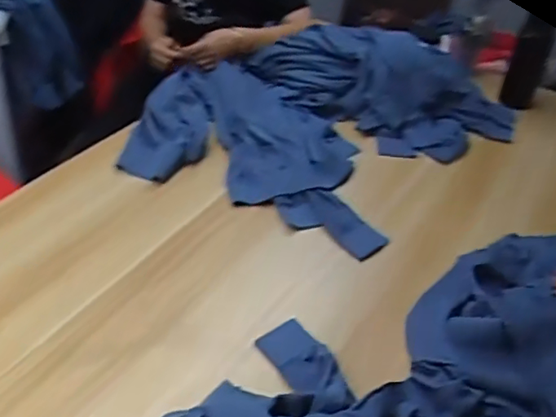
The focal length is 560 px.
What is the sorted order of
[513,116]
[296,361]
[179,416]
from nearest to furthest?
[179,416] < [296,361] < [513,116]

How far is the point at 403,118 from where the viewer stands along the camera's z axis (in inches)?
50.29

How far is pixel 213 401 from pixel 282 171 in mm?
497

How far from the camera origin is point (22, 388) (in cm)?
73.5

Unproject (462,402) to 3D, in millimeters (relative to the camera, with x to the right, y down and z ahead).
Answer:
(239, 252, 730)

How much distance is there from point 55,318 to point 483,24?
1.32 m

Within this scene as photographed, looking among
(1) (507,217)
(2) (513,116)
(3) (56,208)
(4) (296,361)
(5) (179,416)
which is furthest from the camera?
(2) (513,116)

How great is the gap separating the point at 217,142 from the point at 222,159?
0.116 ft

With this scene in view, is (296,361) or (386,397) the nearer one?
(386,397)

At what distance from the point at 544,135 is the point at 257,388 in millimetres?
931

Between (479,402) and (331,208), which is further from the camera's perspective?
(331,208)

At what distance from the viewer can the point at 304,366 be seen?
78.6 centimetres

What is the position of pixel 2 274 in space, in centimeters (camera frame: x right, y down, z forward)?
(-41.6, 10.0, 84.9)

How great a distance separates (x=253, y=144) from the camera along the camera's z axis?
3.717 feet

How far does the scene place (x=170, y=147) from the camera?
1.09 meters

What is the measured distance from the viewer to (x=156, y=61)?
1.36 m

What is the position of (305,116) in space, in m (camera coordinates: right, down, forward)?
(0.061, -0.203, 1.249)

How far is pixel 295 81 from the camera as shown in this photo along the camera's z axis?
1315 millimetres

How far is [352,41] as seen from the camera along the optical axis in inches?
51.25

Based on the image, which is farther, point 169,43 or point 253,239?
point 169,43

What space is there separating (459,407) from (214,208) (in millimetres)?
525

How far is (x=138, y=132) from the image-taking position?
1.09 meters

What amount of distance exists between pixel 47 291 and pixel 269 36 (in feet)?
2.79
